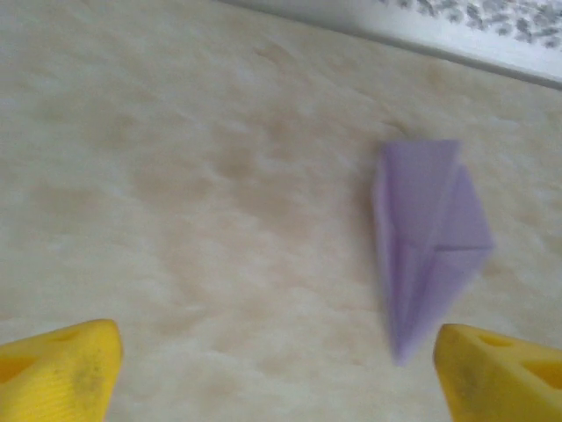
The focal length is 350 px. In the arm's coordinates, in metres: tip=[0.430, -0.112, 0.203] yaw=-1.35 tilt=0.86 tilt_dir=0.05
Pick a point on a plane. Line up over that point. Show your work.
Plane: pixel (430, 256)
Spot straight below the gripper: (229, 348)
Offset right in the picture ≈ 0.178 m
Offset up in the picture ≈ 0.080 m
Picture right, in the arm's axes = (cos(yaw), sin(yaw)) = (cos(-1.35), sin(-1.35)) = (0.219, -0.976)
Picture up, in the arm's axes = (-sin(yaw), cos(yaw)) = (0.976, 0.219)
Move = offset right × picture right + offset up × picture up = 0.178 × (0.219, -0.976) + 0.080 × (0.976, 0.219) = (0.117, -0.156) m
Goal = tip + move = (0.430, -0.112) + (0.117, -0.156) = (0.547, -0.268) m
Length of the move = √(0.117² + (-0.156)²) = 0.195 m
Lined up already (within 0.02 m)? 0.195 ≥ 0.02, so no
